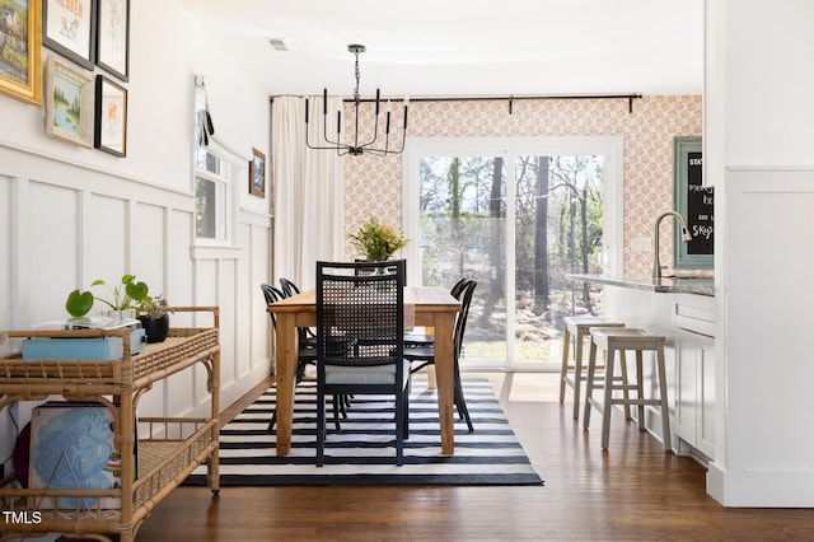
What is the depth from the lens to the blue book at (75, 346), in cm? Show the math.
Edge pixels: (21, 353), (145, 342)
True size across the line of sight ~ 37.4 cm
Apparent size = sqrt((145 - 21)**2 + (353 - 342)**2) = 124 px
Focal length ~ 650 px
Distance from the camera = focal length * true size / apparent size = 650 * 37.4 / 124 = 196.0 cm
